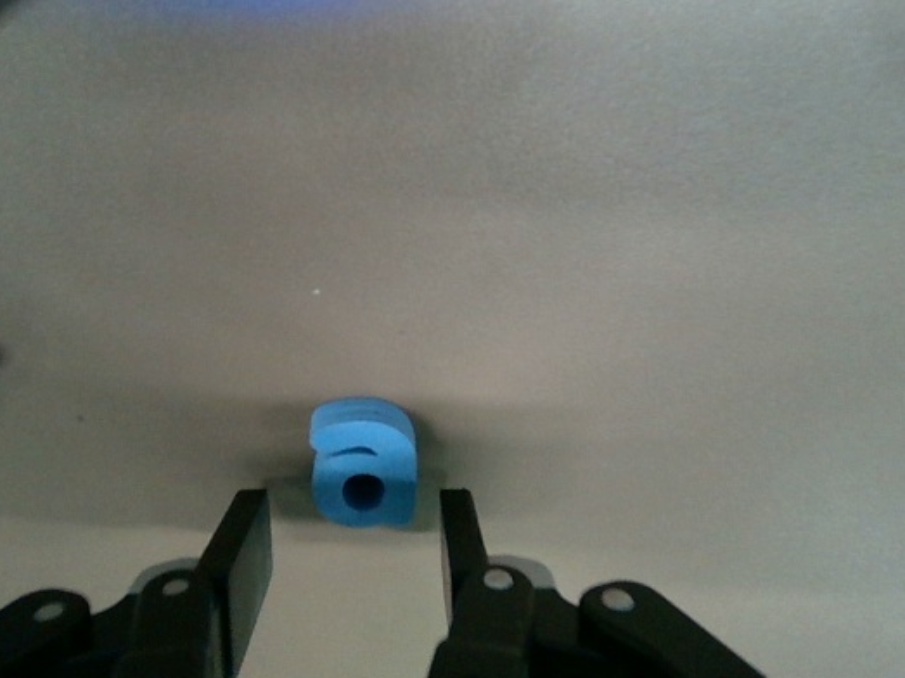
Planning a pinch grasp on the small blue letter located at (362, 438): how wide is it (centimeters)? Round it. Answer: Side to side, the width of the small blue letter located at (362, 438) is about 2 cm.
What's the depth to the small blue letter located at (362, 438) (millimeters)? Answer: The range from the camera to the small blue letter located at (362, 438) is 142 mm.
